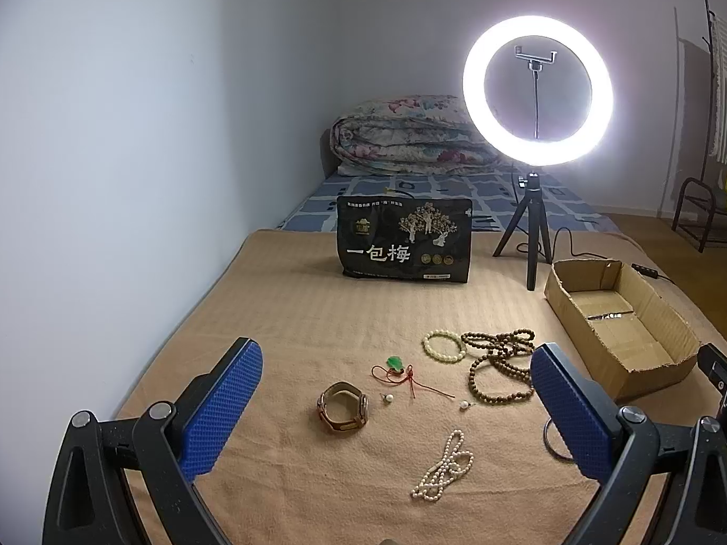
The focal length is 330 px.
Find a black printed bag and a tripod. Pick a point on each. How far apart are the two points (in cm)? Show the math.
Black printed bag: at (396, 238), depth ≈ 55.7 cm
Tripod: at (534, 204), depth ≈ 53.2 cm
Gap across the image ≈ 25.0 cm
Depth gap = 55.7 - 53.2 = 2.5 cm
Total distance = √(gap across the image² + depth gap²) = √(25.0² + 2.5²) = 25.1 cm
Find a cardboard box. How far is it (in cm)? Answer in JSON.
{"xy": [633, 342], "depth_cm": 37.4}
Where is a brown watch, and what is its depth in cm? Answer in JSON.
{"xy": [355, 423], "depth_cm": 30.5}
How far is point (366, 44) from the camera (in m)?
1.442
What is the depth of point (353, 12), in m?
1.362
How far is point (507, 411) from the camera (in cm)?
31.7
